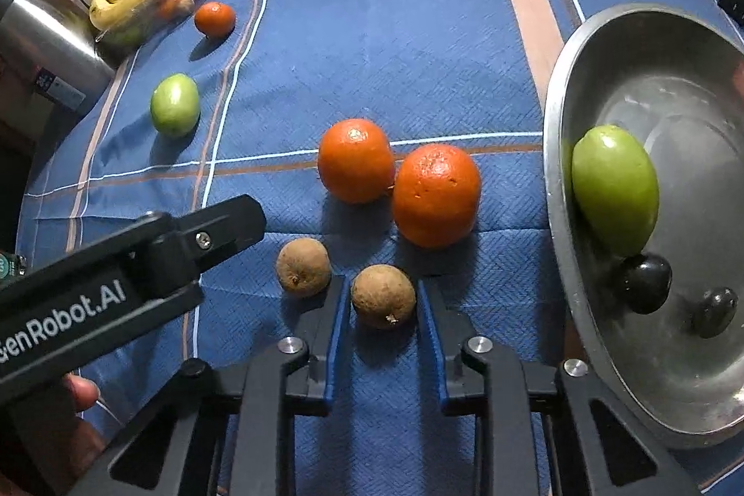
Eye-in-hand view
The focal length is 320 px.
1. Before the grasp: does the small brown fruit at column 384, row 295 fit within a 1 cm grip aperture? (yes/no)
No.
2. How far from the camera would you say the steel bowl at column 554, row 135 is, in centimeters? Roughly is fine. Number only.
11
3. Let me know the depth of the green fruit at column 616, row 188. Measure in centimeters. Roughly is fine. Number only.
9
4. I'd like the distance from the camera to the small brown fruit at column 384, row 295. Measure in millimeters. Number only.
117
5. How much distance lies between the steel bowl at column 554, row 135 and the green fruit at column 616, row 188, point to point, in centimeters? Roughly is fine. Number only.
3
